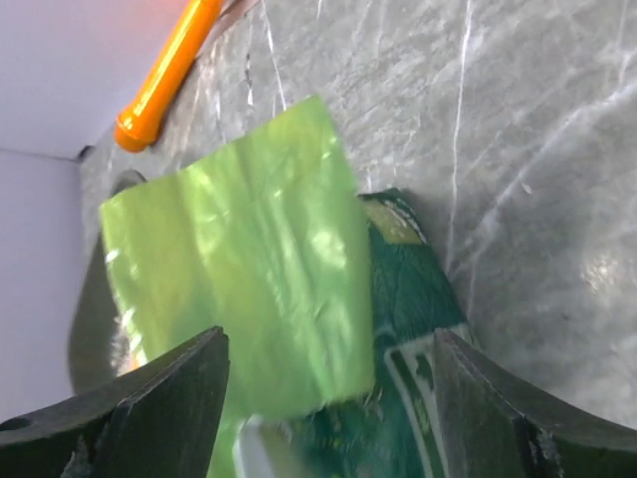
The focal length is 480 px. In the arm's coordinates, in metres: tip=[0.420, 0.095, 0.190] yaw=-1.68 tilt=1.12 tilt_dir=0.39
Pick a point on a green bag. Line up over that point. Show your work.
Green bag: at (246, 241)
Where the gripper would land: (560, 319)
Error right in the picture ≈ -0.072 m
Error up in the picture ≈ 0.037 m
Picture right, in the arm's axes = (cos(yaw), sin(yaw)) = (cos(-1.68), sin(-1.68)) = (-0.109, -0.994)
Picture up, in the arm's axes = (-sin(yaw), cos(yaw)) = (0.994, -0.109)
Move = error right · picture right + error up · picture up = -0.072 · (-0.109, -0.994) + 0.037 · (0.994, -0.109) = (0.045, 0.068) m
Goal = tip + move = (0.420, 0.095) + (0.045, 0.068) = (0.465, 0.163) m
Length of the move = √(0.045² + 0.068²) = 0.082 m
Lined up before the move (within 0.02 m)? 0.082 ≥ 0.02, so no
